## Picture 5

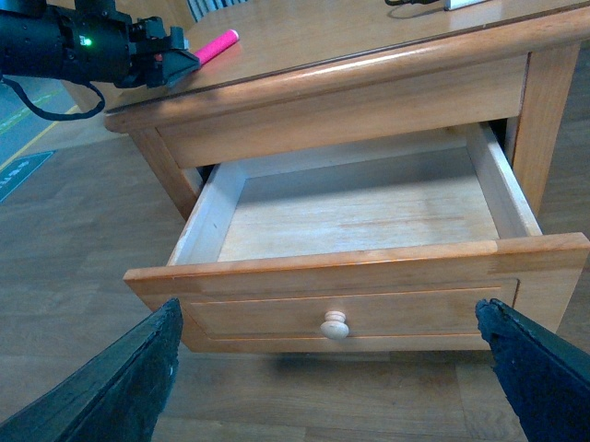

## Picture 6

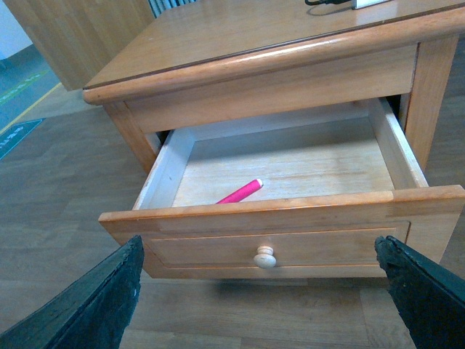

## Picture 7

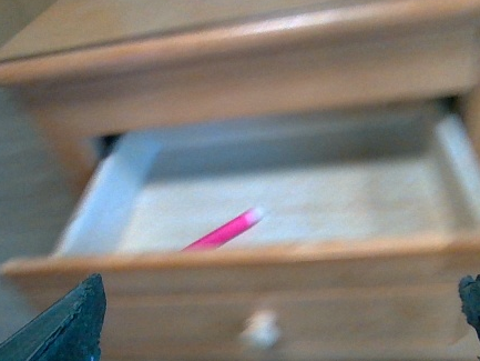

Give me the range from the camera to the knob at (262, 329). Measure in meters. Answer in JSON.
{"result_m": 0.322}
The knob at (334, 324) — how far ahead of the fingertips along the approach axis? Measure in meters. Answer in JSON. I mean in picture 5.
{"result_m": 0.160}
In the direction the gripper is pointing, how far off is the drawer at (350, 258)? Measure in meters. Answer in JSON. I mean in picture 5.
{"result_m": 0.155}
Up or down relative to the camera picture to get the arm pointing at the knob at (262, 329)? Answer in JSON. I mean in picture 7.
{"result": "down"}
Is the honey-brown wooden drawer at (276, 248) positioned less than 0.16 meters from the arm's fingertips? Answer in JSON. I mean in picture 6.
{"result": false}
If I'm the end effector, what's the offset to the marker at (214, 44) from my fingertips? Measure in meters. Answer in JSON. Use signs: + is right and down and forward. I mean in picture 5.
{"right_m": -0.109, "down_m": -0.038, "forward_m": 0.421}
